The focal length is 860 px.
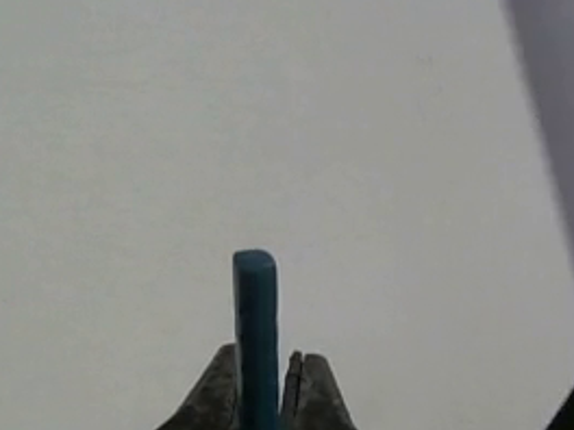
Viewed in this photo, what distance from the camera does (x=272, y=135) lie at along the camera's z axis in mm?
470

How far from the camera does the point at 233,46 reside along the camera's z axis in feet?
1.53

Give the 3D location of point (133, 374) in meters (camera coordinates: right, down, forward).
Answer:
(-0.066, 0.070, 0.369)

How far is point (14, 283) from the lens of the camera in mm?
340

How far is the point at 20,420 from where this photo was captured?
32.7cm

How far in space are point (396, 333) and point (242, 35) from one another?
0.636ft

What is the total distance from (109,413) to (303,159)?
0.19m

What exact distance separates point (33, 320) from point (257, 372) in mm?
256

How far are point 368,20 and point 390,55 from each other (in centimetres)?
2.8

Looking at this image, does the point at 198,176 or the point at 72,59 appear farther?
the point at 198,176

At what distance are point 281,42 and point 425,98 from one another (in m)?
0.14

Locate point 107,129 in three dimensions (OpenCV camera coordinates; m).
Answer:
(-0.081, -0.038, 0.392)

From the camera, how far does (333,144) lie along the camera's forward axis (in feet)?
1.67

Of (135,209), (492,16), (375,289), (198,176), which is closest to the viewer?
(135,209)

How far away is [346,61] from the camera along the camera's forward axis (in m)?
0.54

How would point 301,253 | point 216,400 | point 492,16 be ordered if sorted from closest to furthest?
point 216,400
point 301,253
point 492,16

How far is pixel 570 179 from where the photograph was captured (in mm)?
771

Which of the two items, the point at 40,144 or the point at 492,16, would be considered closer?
the point at 40,144

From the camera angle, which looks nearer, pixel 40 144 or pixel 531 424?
pixel 40 144

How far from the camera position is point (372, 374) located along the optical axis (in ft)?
1.58

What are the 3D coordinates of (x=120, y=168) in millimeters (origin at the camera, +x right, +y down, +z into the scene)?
(-75, -21, 391)

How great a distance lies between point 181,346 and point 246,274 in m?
0.30

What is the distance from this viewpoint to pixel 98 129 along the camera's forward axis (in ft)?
1.27
